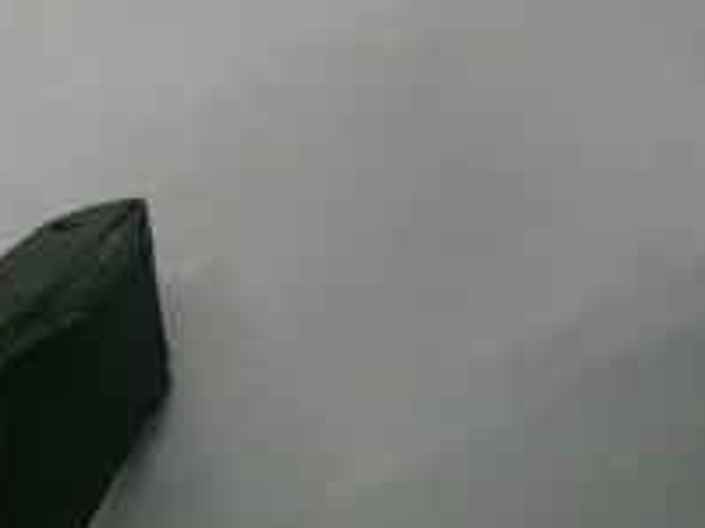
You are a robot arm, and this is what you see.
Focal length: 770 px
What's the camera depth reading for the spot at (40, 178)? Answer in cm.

about 11.3cm

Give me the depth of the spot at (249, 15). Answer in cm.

about 12.3cm

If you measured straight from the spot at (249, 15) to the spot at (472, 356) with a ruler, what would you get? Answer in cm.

about 6.5cm

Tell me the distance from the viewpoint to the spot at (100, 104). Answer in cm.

about 11.8cm

